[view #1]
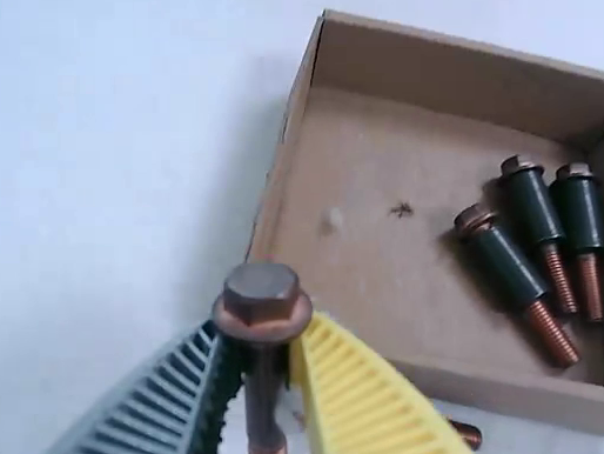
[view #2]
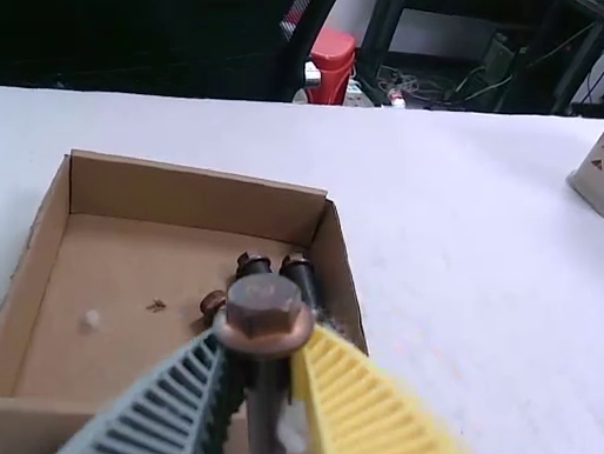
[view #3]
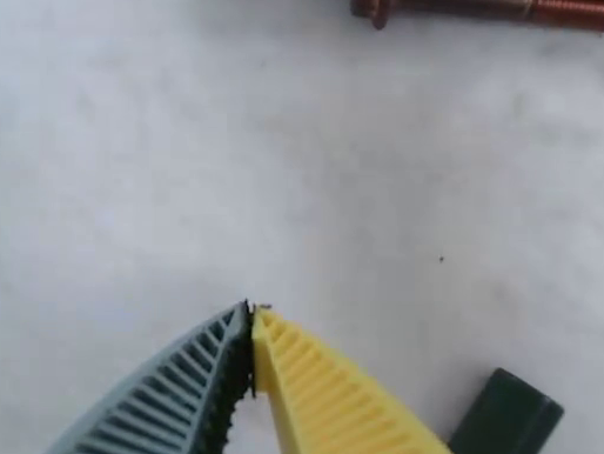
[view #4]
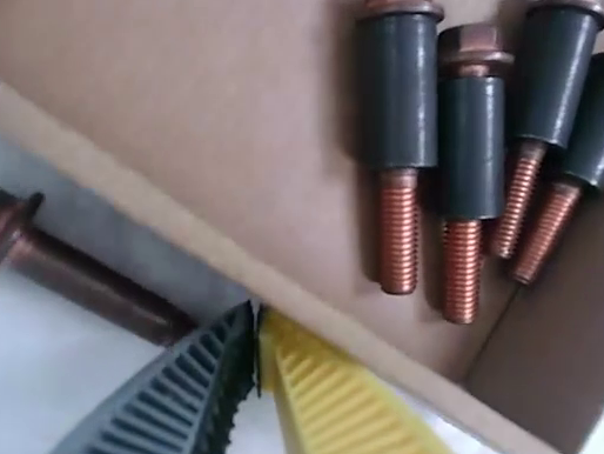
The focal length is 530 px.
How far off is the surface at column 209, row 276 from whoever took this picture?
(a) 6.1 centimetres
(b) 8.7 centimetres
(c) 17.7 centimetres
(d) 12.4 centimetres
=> d
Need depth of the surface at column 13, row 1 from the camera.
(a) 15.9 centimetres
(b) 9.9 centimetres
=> b
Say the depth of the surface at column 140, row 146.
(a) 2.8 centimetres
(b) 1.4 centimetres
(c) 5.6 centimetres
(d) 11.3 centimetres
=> d
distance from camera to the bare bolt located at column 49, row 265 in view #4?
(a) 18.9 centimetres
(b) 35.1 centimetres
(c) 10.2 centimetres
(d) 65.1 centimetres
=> c
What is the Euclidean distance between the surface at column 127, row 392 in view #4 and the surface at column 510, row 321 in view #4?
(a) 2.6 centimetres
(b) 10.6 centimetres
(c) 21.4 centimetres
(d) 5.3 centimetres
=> b
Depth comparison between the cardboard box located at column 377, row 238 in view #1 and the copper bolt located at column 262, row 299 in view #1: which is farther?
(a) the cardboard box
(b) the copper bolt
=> a
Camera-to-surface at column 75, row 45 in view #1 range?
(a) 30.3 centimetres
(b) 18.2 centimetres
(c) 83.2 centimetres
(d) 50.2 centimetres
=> a
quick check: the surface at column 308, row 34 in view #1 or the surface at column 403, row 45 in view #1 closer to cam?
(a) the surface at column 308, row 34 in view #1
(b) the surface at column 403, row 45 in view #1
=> b
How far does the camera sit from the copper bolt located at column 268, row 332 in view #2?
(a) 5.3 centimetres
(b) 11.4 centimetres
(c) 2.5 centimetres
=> b
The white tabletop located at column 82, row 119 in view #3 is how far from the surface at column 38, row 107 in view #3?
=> 1.2 centimetres
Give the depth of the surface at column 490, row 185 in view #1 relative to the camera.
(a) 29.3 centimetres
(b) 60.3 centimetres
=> a
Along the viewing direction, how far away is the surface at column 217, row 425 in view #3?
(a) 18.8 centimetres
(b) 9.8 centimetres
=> b
